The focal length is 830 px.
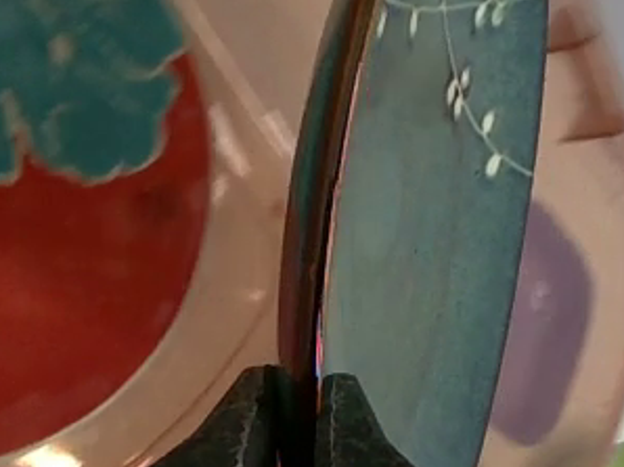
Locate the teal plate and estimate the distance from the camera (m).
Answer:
(434, 185), 0.195 m

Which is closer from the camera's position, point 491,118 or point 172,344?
point 491,118

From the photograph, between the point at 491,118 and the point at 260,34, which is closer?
the point at 491,118

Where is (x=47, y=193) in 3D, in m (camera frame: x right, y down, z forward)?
(-0.098, -0.014, 0.309)

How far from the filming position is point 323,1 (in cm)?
43.2

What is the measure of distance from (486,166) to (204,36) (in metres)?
0.197

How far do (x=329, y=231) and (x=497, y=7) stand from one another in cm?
11.0

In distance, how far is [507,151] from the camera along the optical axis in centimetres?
23.2

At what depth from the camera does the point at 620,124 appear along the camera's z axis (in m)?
0.333

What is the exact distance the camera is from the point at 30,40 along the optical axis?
299 mm

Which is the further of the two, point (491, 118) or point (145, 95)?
point (145, 95)

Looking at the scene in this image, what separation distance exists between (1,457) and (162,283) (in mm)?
89

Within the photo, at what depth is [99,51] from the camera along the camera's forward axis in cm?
31.4

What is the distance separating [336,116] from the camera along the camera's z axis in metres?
0.125

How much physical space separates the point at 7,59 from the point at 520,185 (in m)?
0.183

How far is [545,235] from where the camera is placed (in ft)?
1.792

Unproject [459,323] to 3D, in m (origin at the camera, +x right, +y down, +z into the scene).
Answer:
(0.040, 0.024, 0.219)

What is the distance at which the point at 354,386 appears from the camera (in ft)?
0.431
